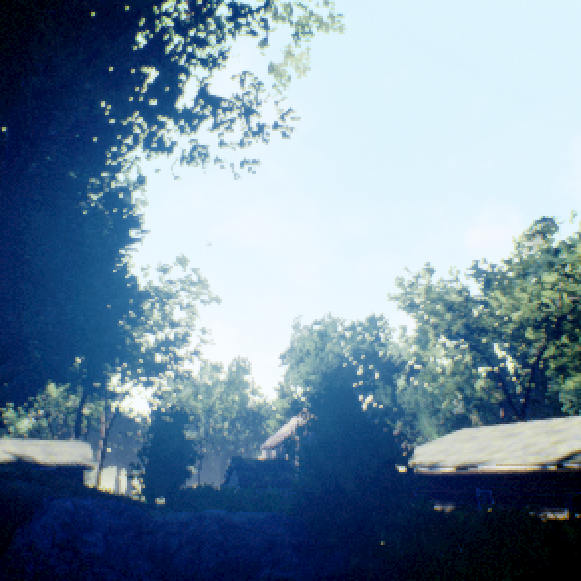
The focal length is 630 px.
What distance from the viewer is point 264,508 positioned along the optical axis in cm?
2553

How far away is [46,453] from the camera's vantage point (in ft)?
161

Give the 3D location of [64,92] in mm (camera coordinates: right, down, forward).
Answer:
(-6129, -5349, 16787)

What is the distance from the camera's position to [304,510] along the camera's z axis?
1380 centimetres

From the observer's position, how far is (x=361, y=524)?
1351 cm

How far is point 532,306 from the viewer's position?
155ft

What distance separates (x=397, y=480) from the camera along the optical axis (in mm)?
13666

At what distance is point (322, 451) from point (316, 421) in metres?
0.85

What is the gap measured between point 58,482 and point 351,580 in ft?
25.3

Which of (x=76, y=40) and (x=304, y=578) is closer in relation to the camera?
(x=304, y=578)

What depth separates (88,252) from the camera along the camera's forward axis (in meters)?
35.2

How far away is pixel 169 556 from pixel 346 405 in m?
4.90

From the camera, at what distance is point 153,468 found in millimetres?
37081

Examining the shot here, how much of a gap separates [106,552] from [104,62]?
12915 mm

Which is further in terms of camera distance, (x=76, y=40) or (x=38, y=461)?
(x=38, y=461)

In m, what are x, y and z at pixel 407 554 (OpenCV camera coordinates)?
(3.03, 6.92, 16.98)

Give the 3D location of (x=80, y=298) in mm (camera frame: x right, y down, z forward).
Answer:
(-11636, 427, 34614)

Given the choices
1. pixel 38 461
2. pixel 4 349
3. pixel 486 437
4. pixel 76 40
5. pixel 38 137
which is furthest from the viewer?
pixel 38 461

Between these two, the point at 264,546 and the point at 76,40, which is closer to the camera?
the point at 264,546

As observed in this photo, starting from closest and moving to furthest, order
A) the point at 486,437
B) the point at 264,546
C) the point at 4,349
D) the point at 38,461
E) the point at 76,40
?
the point at 264,546 < the point at 76,40 < the point at 486,437 < the point at 4,349 < the point at 38,461

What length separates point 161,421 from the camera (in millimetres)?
39233

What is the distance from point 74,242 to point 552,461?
2547 centimetres

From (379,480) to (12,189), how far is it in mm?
12990
